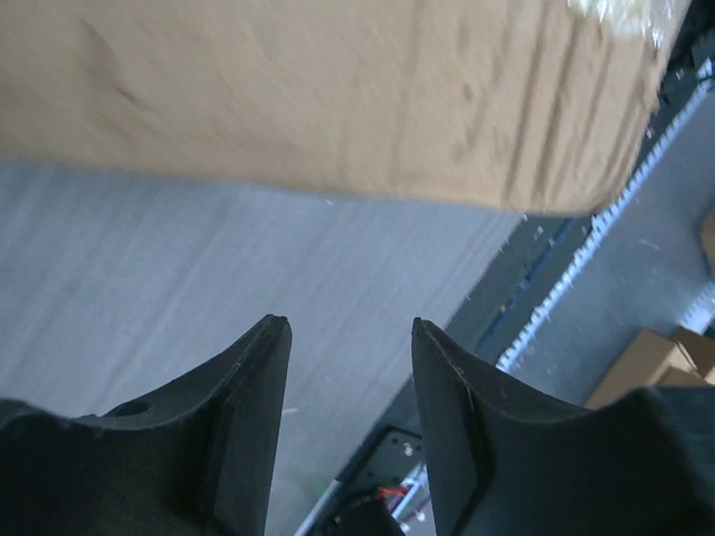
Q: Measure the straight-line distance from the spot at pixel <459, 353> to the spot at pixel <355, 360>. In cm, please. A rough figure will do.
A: About 26 cm, straight-line.
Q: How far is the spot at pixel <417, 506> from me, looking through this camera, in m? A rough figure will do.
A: Somewhere near 0.50 m.
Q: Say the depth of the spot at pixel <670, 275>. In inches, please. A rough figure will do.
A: Looks like 24 in.
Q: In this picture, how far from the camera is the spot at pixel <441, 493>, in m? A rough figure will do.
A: Around 0.10 m.
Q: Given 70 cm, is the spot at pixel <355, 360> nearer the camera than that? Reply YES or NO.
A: YES
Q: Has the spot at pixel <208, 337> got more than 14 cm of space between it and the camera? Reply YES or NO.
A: YES
